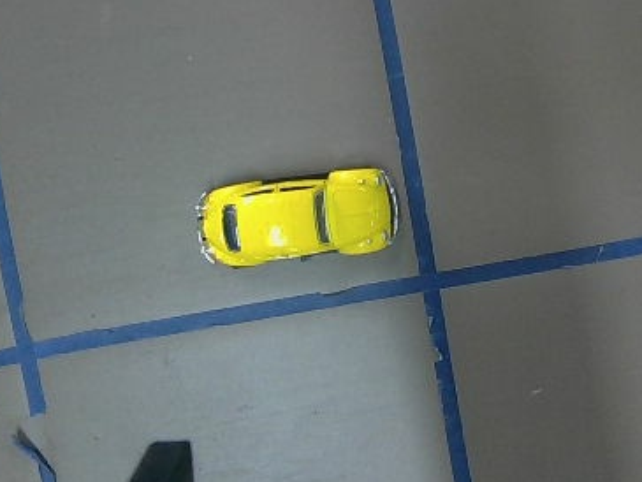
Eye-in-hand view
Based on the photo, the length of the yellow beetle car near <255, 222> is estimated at 0.109 meters.
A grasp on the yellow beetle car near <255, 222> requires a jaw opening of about 0.042 meters.
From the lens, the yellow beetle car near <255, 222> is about 0.437 meters away.
